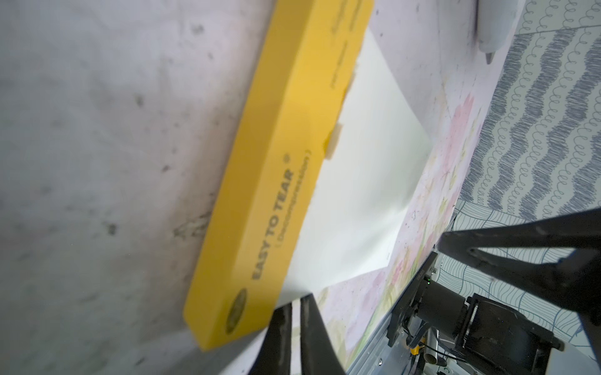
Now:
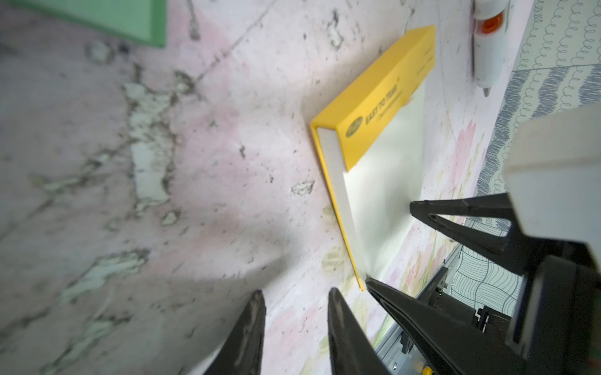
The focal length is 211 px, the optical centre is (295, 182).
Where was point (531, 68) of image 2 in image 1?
[535, 31]
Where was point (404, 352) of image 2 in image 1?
[390, 345]
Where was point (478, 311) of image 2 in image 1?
[467, 299]
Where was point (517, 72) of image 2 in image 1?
[519, 36]
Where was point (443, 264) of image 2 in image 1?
[433, 249]
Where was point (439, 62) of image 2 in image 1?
[434, 15]
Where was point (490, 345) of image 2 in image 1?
moved
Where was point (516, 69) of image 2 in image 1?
[519, 32]
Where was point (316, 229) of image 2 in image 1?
hidden
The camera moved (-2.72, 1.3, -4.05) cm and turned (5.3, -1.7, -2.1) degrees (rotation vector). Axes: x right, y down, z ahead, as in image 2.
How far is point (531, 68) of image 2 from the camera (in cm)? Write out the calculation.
Match in image 1: (535, 31)
Lens distortion: small, but non-square pixels can throw off triangulation
Estimated depth: about 47.5 cm
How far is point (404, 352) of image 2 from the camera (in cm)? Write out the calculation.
Match in image 1: (390, 345)
Lens distortion: small, but non-square pixels can throw off triangulation
Estimated depth: about 32.8 cm
